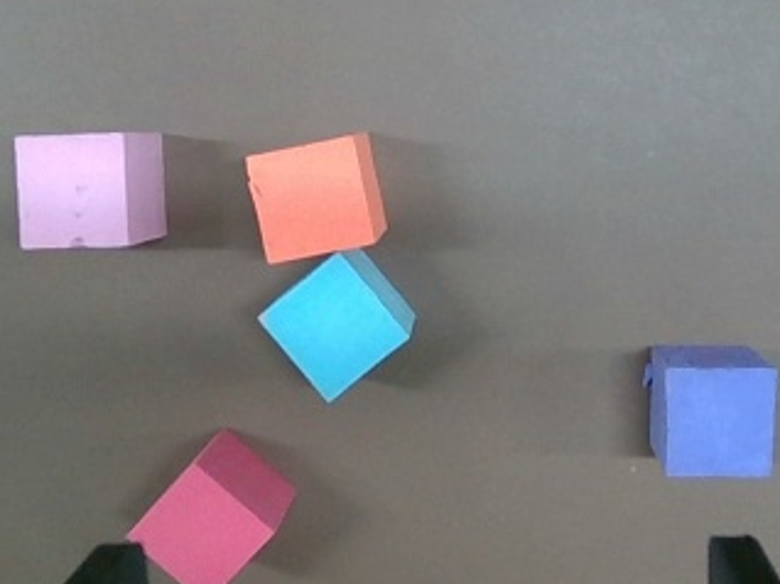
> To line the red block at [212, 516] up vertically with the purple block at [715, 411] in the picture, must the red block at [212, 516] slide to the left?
no
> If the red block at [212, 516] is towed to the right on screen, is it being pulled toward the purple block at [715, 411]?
yes
